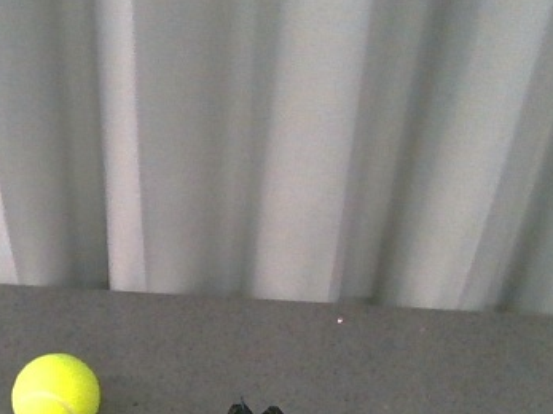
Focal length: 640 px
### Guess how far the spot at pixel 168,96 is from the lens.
587 mm

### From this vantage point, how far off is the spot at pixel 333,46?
581 mm

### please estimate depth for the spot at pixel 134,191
618 mm

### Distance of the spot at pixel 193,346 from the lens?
597 mm

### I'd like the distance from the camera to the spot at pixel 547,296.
729 mm

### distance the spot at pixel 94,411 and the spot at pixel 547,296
510 mm

